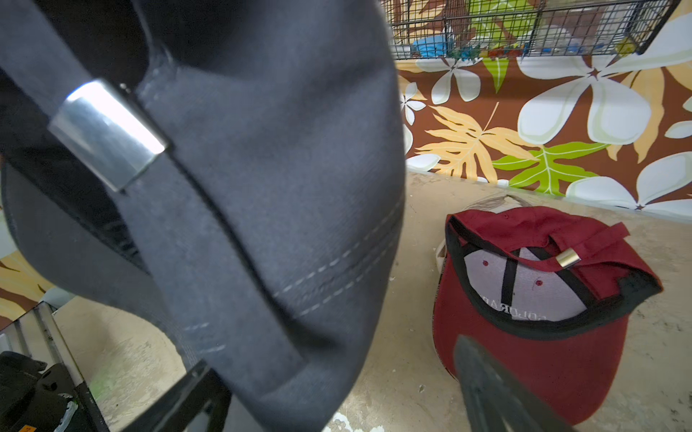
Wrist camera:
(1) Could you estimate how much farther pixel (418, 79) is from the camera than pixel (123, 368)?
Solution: That's about 180 mm.
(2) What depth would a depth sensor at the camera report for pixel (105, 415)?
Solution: That's 342 mm.
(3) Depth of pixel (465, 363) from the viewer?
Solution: I'd say 89 mm.
